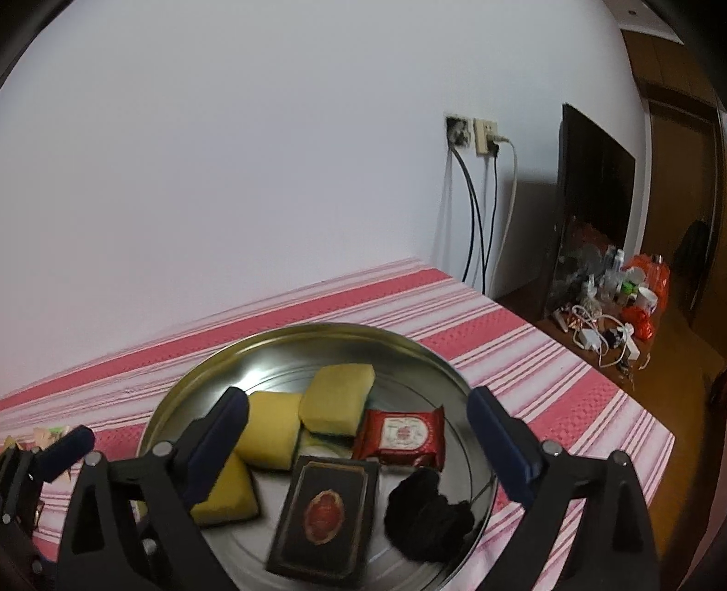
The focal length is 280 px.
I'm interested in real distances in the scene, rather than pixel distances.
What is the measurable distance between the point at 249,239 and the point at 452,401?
385mm

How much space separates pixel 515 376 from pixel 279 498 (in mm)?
271

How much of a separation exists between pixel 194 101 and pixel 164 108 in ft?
0.160

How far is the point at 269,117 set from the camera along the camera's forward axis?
14.20 inches

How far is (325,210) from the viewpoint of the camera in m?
0.473

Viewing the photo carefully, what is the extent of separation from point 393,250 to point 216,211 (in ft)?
1.148

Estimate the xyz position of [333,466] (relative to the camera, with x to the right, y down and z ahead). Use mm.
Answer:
(-19, 111, 158)

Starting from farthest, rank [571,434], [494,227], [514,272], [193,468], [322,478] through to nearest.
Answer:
[514,272] > [494,227] > [571,434] > [322,478] > [193,468]

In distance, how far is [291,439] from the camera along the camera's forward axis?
0.647 feet

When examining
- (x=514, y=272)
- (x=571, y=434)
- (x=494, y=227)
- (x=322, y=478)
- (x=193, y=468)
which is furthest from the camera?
(x=514, y=272)

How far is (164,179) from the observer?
0.321m

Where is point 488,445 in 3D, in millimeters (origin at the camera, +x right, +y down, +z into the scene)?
(45, 53, 83)

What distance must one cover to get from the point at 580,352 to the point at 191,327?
87.5 cm

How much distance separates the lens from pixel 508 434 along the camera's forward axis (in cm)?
7.4

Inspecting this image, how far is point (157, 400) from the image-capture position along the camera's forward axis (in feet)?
0.887

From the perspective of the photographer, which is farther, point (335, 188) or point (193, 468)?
point (335, 188)

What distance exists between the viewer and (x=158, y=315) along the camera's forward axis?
0.396 meters

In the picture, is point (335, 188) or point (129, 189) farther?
point (335, 188)

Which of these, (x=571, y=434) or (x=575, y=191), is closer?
(x=571, y=434)

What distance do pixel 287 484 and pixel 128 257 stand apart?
1.347 ft

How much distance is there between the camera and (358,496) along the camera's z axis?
0.454 ft

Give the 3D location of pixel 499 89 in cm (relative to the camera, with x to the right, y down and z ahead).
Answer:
(34.5, -52.6, 51.3)

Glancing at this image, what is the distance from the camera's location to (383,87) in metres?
0.415
